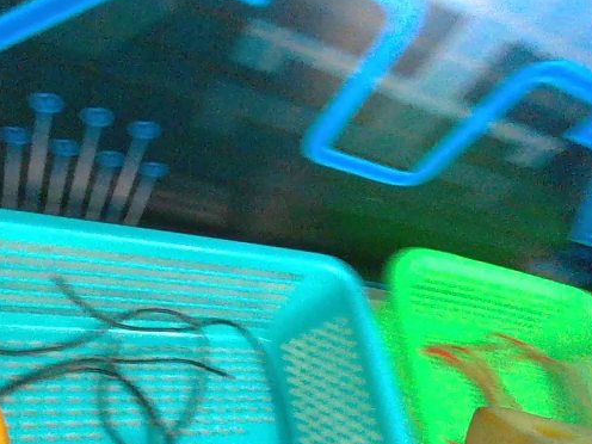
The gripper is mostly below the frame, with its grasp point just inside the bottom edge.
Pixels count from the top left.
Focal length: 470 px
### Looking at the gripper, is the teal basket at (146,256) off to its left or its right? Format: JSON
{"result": "left"}

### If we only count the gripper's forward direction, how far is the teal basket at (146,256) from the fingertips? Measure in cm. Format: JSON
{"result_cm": 23.8}

